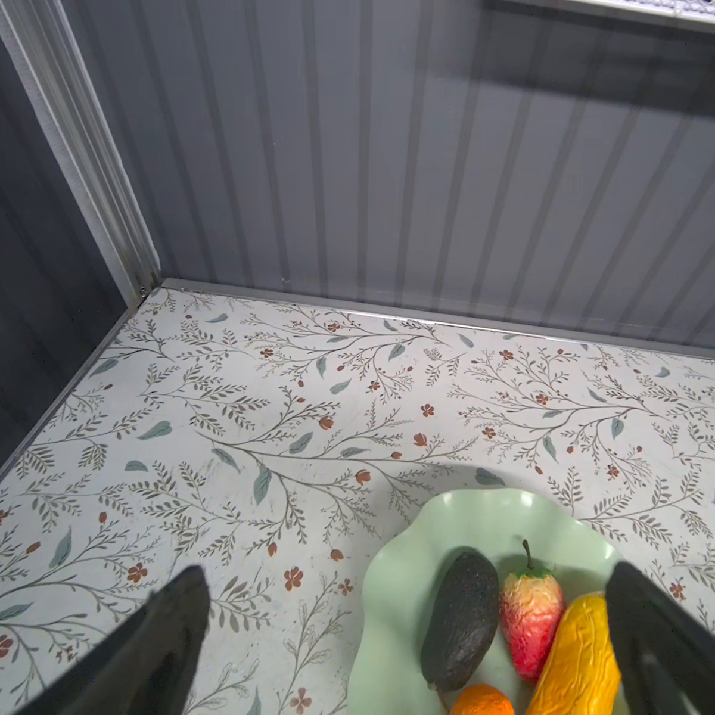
Suppose the yellow-orange squash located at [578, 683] and the dark avocado swapped spots. In the image, which side of the yellow-orange squash would the dark avocado then be on: right or left? -> right
Suppose the robot wants the dark avocado to leave its view as fast as possible. Should it rotate the camera right or left? -> left
